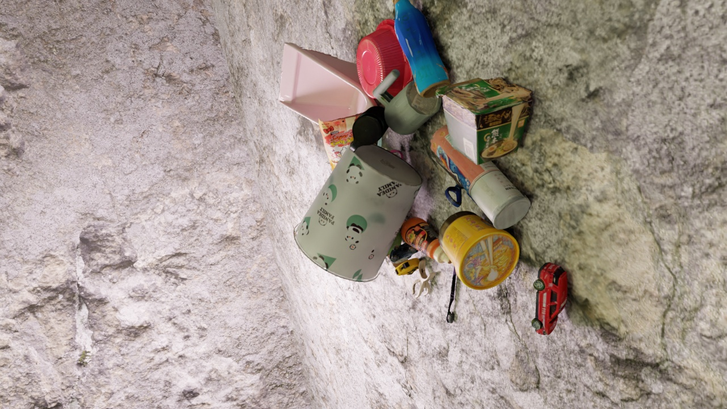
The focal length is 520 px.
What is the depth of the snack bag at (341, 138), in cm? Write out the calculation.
Opposite edges: (334, 120), (333, 169)
Actual size ≈ 12.6 cm
Apparent size = √((334 − 333)² + (169 − 120)²) = 49 px
Depth = focal length × actual size ÷ apparent size = 520 × 12.6 ÷ 49 = 133.7 cm
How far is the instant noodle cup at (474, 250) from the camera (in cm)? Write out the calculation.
Opposite edges: (439, 231), (512, 271)
Actual size ≈ 15.3 cm
Apparent size = √((512 − 439)² + (271 − 231)²) = 83 px
Depth = focal length × actual size ÷ apparent size = 520 × 15.3 ÷ 83 = 95.9 cm
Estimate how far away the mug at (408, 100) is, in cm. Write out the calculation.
Opposite edges: (381, 81), (426, 121)
Actual size ≈ 12.2 cm
Apparent size = √((426 − 381)² + (121 − 81)²) = 60 px
Depth = focal length × actual size ÷ apparent size = 520 × 12.2 ÷ 60 = 105.7 cm
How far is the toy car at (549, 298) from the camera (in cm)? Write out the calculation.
Opposite edges: (551, 262), (547, 334)
Actual size ≈ 11.6 cm
Apparent size = √((551 − 547)² + (334 − 262)²) = 72 px
Depth = focal length × actual size ÷ apparent size = 520 × 11.6 ÷ 72 = 83.8 cm
